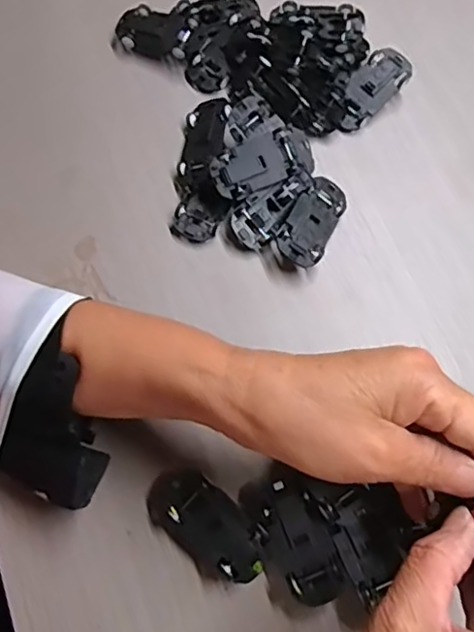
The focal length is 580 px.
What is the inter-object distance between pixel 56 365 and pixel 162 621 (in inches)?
6.05

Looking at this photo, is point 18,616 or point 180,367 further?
point 18,616

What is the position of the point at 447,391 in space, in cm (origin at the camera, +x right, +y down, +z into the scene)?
(8.7, 3.1, 24.2)

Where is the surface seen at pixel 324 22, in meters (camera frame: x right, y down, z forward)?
(0.060, -0.202, 0.409)

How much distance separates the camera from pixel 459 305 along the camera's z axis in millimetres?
375

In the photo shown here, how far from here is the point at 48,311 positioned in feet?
0.89

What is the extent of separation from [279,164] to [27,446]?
0.738ft

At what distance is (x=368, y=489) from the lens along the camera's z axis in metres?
0.31

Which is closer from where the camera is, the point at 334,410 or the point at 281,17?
the point at 334,410

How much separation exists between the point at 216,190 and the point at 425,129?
0.532ft

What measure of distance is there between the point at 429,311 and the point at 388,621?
20.2 centimetres

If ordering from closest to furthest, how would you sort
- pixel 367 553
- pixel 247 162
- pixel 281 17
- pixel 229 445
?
pixel 367 553, pixel 229 445, pixel 247 162, pixel 281 17

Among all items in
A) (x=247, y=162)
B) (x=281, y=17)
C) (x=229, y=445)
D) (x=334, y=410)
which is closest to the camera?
(x=334, y=410)

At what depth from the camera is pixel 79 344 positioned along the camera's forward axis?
0.26 m

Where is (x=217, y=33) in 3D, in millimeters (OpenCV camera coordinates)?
(-14, -200, 418)

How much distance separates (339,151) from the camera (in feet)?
1.33

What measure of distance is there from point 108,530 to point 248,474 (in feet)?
0.28

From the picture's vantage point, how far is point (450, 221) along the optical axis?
395 millimetres

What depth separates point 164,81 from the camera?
1.352 feet

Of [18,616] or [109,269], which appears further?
[109,269]

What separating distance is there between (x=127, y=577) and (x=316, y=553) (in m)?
0.10

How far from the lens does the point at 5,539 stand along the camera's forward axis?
312 mm

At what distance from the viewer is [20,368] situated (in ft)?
0.86
